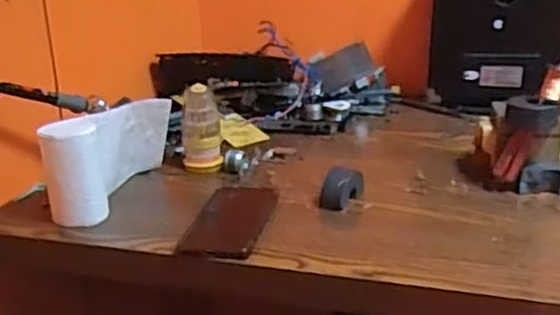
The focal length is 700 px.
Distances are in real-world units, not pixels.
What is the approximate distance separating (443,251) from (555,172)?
0.644 feet

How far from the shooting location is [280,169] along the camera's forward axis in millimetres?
854

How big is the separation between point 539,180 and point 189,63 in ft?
1.777

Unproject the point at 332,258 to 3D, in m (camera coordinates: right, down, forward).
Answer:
(0.048, 0.096, 0.657)

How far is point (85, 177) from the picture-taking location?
71.2cm

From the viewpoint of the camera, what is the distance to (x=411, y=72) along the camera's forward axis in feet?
3.791

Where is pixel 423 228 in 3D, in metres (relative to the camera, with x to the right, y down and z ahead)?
(0.144, 0.073, 0.716)

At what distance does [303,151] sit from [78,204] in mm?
343

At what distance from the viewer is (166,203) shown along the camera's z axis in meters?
0.809

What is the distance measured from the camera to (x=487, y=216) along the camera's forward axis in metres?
0.737

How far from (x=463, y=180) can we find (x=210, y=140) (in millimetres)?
304

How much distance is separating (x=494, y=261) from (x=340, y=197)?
0.582 ft

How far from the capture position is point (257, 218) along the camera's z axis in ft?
2.428

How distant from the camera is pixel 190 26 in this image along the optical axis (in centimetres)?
118.6

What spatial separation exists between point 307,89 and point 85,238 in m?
0.483

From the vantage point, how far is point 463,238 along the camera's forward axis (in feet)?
2.267

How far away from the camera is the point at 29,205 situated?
0.804 m

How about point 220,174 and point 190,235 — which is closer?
point 190,235

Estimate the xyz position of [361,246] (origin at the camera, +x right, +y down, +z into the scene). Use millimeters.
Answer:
(78, 88, 682)
